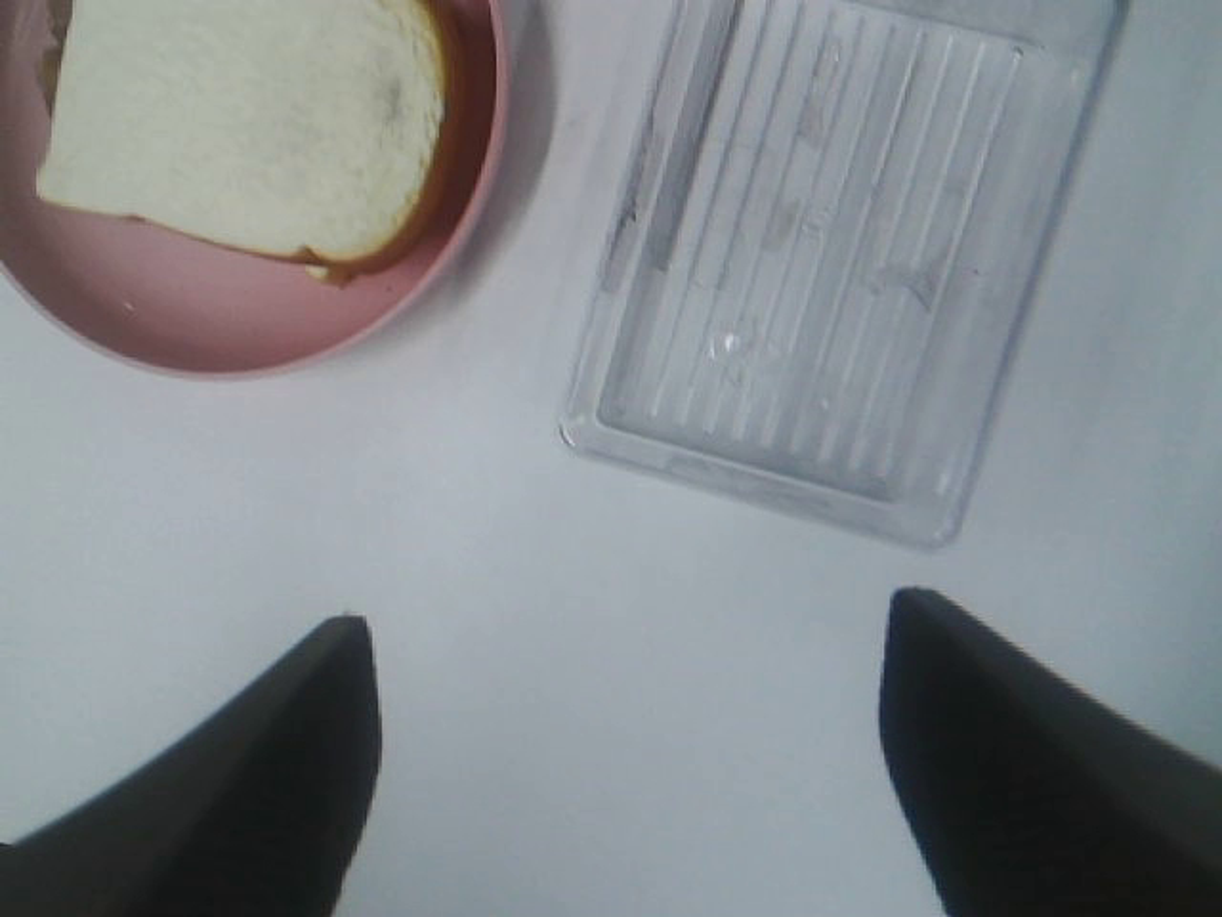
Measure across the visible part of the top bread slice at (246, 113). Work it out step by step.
Actual size ≈ 12.9 cm
Endpoints: (58, 86), (440, 142)
Apparent size = √((440 − 58)² + (142 − 86)²) = 386 px
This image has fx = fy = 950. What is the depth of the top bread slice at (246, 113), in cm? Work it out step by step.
Distance from the camera = focal length × actual size / apparent size = 950 × 12.9 / 386 = 31.7 cm
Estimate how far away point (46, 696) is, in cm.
38.2
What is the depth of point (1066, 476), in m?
0.344
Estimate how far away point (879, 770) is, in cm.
35.5
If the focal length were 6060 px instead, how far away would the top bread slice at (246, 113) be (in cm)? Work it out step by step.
Distance from the camera = focal length × actual size / apparent size = 6060 × 12.9 / 386 = 202.5 cm
